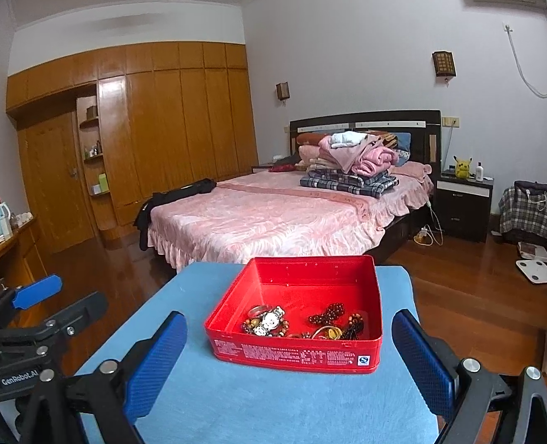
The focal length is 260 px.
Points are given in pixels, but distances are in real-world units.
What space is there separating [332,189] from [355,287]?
1120 millimetres

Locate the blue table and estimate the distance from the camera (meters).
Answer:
(272, 425), 0.228 meters

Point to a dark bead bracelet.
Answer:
[328, 312]

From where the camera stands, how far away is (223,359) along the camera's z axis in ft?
1.11

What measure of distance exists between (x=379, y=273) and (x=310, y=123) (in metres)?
2.79

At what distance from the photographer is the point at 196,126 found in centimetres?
325.4

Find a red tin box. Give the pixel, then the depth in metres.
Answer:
(295, 355), 0.294 metres

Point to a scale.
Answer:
(536, 270)

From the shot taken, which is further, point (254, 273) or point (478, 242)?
point (478, 242)

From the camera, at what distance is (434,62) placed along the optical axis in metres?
1.61

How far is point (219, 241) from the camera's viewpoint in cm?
94.9

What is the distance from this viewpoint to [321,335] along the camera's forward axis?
0.37m

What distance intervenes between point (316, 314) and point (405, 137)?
2.17 meters

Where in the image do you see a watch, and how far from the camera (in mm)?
(271,321), 394 mm

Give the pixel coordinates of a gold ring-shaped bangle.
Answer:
(328,332)

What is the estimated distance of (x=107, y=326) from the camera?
49.64 inches

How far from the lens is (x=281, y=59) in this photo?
117.62 inches

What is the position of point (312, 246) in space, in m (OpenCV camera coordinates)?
(0.158, 0.098, 1.037)

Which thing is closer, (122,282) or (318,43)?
(122,282)

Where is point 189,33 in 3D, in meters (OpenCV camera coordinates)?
(-1.239, -2.713, 2.783)

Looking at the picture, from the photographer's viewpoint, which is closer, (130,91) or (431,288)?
(431,288)

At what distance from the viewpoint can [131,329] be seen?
0.43 m

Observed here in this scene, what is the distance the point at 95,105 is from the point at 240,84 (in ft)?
7.07
